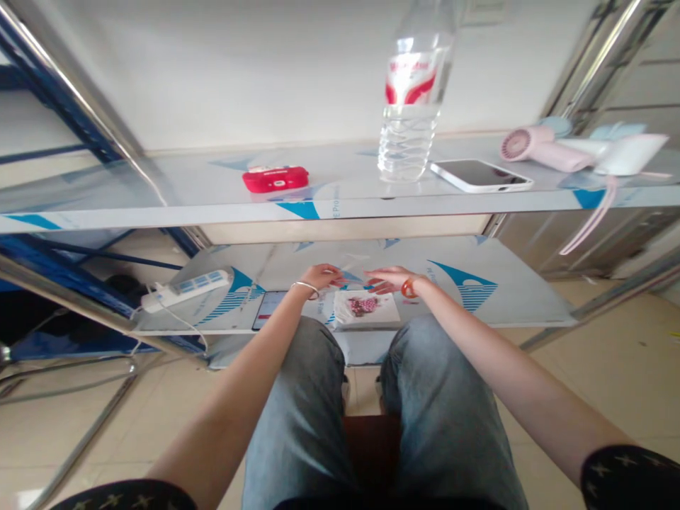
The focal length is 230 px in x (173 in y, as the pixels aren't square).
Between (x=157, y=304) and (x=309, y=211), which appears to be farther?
(x=157, y=304)

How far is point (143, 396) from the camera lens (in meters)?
0.908

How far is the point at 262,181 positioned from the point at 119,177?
2.166 feet

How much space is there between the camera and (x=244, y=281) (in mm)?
758

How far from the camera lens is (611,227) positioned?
1104 millimetres

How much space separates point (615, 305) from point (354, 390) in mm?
848

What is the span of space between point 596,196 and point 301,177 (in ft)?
1.171

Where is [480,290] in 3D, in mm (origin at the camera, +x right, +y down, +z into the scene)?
(404, 137, 644)

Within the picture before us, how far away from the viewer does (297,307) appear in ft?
1.153

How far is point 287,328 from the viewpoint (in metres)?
0.323

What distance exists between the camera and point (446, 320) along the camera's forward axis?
0.333m

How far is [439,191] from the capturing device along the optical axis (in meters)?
0.328

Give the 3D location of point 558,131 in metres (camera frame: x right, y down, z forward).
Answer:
(0.366, -0.275, 0.376)

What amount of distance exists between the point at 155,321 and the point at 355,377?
75.3cm

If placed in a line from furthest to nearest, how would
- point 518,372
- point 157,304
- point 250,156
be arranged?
point 157,304 → point 250,156 → point 518,372

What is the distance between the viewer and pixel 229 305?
2.185 ft

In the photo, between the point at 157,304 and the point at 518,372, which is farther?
the point at 157,304

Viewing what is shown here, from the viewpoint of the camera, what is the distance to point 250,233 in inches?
39.24

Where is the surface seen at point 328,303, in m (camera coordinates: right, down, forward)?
(-0.033, 0.188, 0.652)

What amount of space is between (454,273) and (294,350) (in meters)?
0.587

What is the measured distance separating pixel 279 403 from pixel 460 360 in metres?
0.256

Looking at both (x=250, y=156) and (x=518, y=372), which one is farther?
(x=250, y=156)

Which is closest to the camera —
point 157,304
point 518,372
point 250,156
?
point 518,372
